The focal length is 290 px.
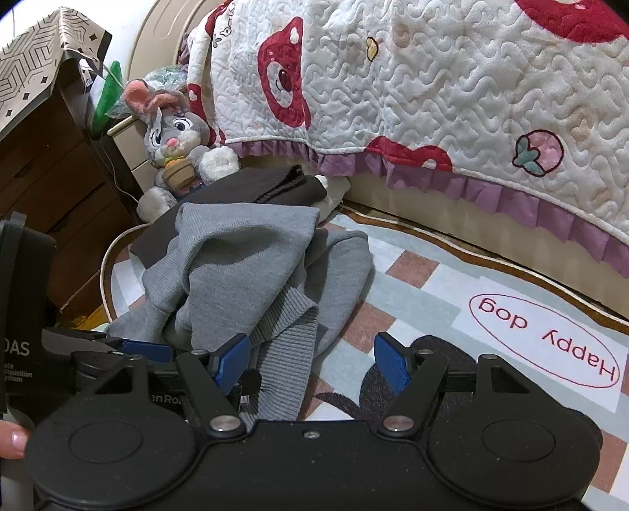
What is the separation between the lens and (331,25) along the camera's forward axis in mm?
349

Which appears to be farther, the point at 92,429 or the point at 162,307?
the point at 162,307

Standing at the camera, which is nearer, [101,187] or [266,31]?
[266,31]

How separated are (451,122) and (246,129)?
0.558m

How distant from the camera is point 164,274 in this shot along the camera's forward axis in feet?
1.178

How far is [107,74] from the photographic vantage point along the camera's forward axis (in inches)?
23.12

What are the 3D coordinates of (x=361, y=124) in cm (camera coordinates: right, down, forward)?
(9.0, -26.0, 46.3)

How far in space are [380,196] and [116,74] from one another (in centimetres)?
91.9

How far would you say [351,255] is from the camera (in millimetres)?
456

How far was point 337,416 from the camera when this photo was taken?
320mm

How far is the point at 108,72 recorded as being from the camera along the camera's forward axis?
58.8cm

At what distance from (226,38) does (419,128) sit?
0.588 metres

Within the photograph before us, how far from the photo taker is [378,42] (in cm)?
32.2

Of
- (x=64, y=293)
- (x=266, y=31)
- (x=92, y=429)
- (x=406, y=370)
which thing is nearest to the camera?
(x=92, y=429)

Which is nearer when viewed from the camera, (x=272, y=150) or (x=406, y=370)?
(x=406, y=370)

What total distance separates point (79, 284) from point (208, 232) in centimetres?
58.8

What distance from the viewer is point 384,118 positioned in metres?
0.409

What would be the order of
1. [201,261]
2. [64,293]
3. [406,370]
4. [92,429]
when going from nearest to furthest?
[92,429]
[406,370]
[201,261]
[64,293]

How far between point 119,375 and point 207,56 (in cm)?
93.6

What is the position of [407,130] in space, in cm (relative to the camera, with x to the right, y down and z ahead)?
(14.8, -21.6, 39.3)

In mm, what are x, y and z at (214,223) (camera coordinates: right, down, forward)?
(-115, -57, 331)

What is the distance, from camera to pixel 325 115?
47.9cm

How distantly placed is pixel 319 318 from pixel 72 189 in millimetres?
669
